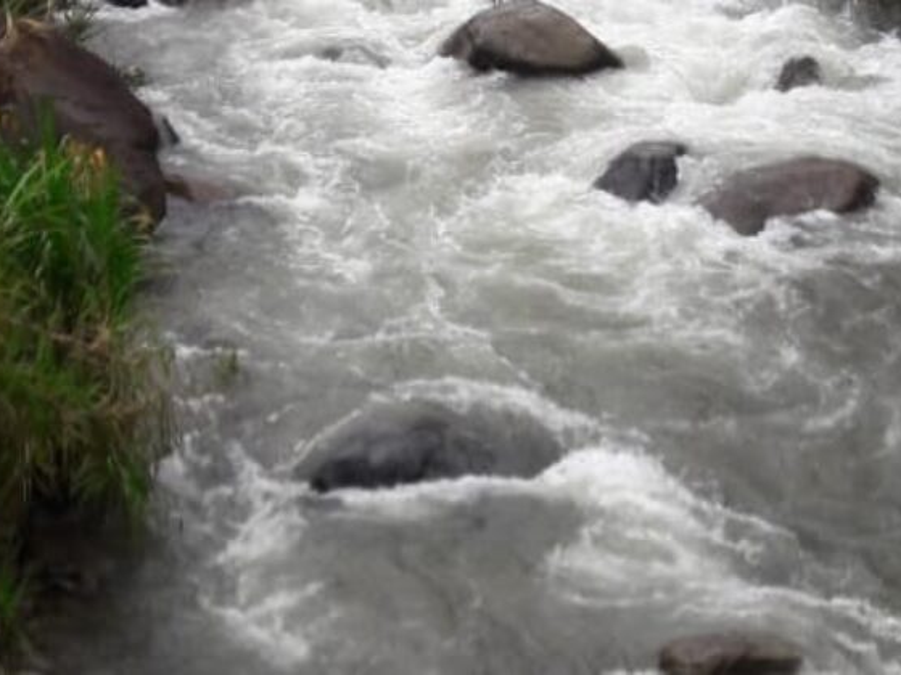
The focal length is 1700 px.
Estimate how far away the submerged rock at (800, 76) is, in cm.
1018.0
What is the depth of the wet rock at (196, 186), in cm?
840.6
